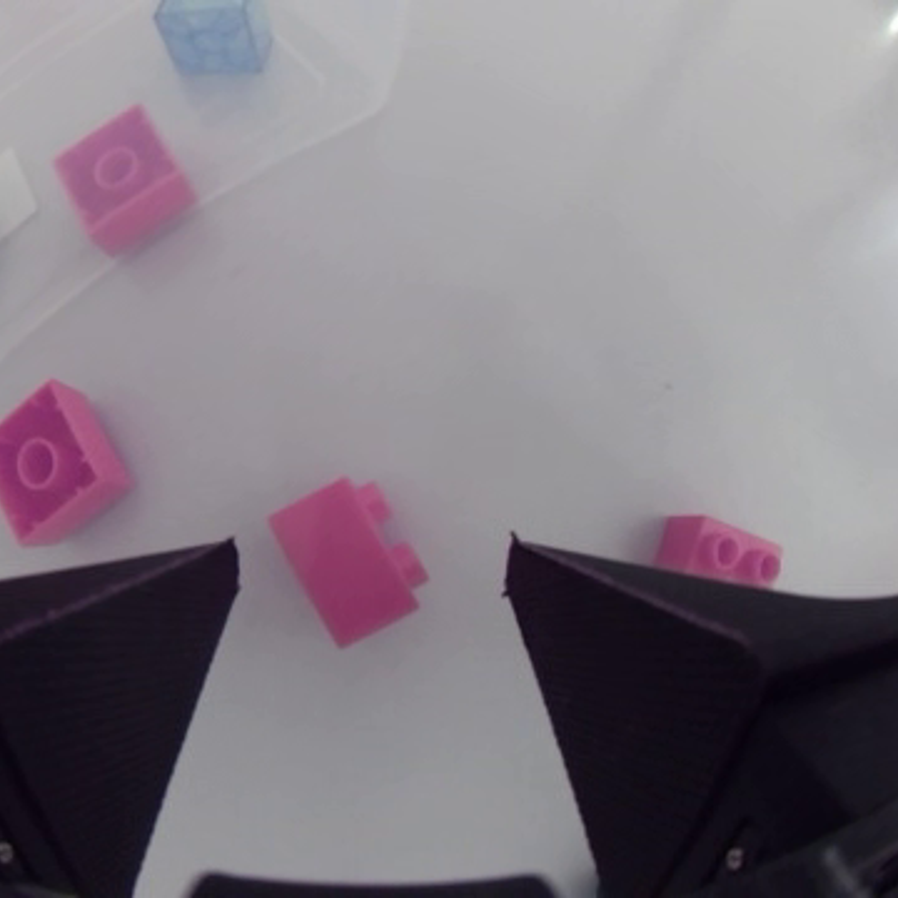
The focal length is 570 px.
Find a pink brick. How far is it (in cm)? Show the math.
Pixel: (357, 574)
Edge pixels: (315, 491), (388, 622)
Apparent size = sqrt((388 - 315)^2 + (622 - 491)^2) = 150 px
Real size: about 3.1 cm
Distance from the camera = focal length * real size / apparent size = 570 * 3.1 / 150 = 11.8 cm
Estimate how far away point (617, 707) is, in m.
0.062
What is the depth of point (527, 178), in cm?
16.0
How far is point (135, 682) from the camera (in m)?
0.069
